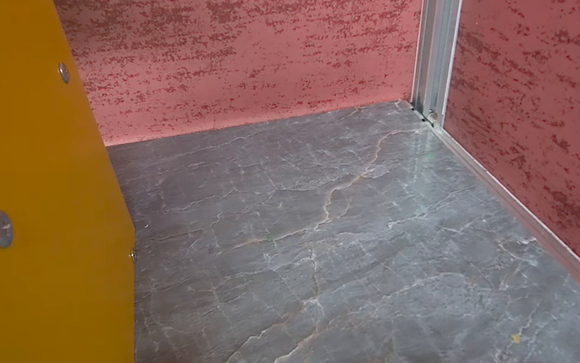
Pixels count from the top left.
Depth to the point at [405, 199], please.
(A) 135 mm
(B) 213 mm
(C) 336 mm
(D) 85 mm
C
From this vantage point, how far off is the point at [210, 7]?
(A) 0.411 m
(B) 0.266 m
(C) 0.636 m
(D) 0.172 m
A
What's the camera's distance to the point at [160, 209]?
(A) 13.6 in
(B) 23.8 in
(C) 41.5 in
A
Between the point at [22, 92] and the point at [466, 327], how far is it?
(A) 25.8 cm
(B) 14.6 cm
A
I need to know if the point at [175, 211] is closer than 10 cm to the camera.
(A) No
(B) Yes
A
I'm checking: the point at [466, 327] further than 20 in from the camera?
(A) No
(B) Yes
A
